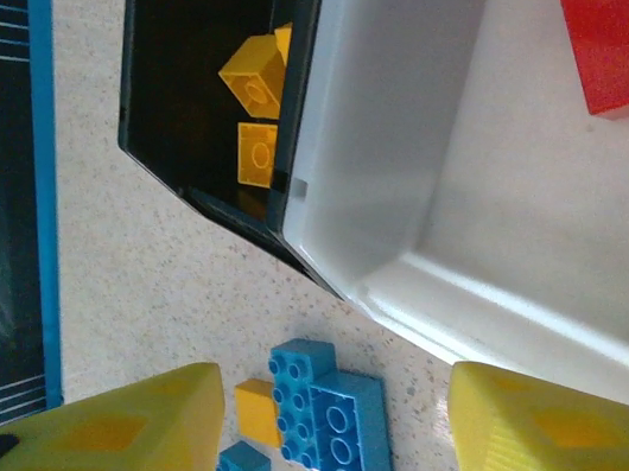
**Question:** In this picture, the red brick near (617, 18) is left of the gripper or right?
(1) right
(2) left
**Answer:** 1

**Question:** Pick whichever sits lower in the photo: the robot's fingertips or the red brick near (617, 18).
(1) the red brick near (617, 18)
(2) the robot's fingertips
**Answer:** 2

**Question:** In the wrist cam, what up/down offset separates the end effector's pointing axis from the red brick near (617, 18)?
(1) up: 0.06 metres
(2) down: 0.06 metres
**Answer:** 1

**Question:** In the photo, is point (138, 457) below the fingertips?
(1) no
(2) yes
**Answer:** 2

